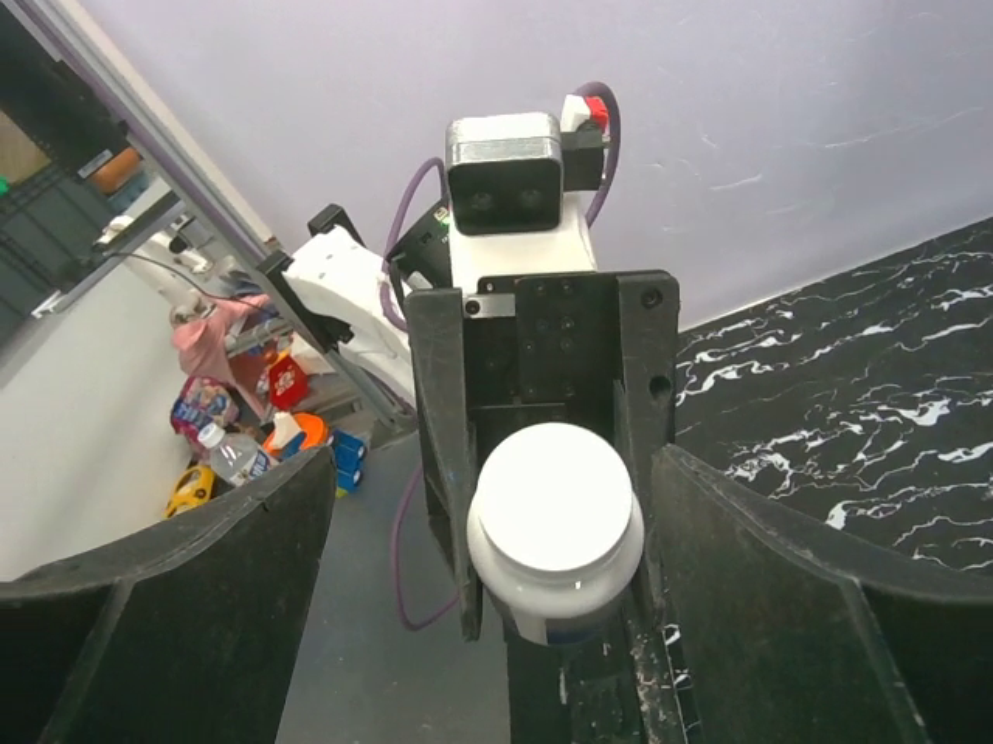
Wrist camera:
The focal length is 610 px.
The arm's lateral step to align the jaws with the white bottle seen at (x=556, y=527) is sixteen millimetres right.
